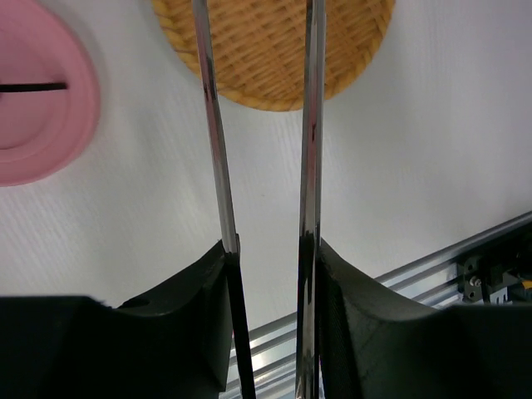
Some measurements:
Depth-wise, along the approach, the pink lid at pixel 33,109 lies in front of the fingers by 9.0 cm.
The off-center distance of the pink lid at pixel 33,109 from the gripper centerline is 15.0 cm to the left.
